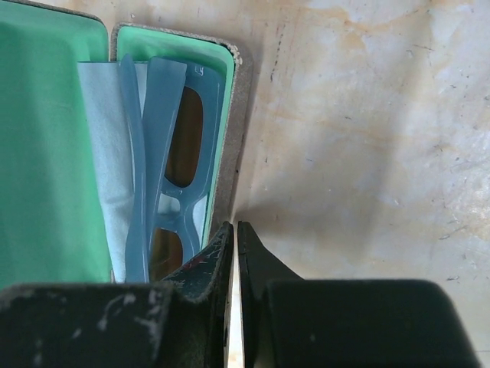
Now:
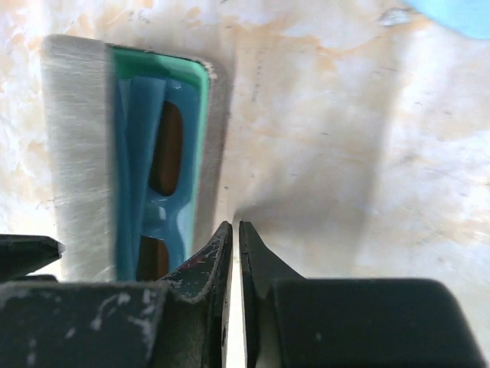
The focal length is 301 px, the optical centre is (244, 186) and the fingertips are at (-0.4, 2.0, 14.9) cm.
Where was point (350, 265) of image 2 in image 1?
[365, 258]
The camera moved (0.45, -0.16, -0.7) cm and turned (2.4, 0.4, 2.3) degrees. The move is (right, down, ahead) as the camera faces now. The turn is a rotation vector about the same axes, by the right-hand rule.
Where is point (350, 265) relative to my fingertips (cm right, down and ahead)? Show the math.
Same point in image 1: (365, 258)
Lens distortion: small
Corrected for the turn = (365, 258) rotated by (-2.4, -0.4, -2.3) degrees = (367, 266)
Parallax in x = 367 - 350 = 17 px
Pixels from centre = 367 - 244 = 123 px
Depth = (focal length * move right - pixels from centre * move ahead) / parallax = (301 * 0.45 - 123 * (-0.7)) / 17 = (135.45 - (-86.1)) / 17 = 221.55 / 17 = 13.0 cm
Right of the camera = (x - centre x) * depth / focal length = (350 - 244) * 13.0 / 301 = 4.6 cm
Down from the camera = (y - centre y) * depth / focal length = (265 - 186) * 13.0 / 301 = 3.4 cm
From the fingertips = (right, down, depth) - fingertips = (4.6, 3.4, 13.0) - (-0.4, 2.0, 14.9) = (5.0, 1.4, -1.9) cm
Between the fingers? maybe
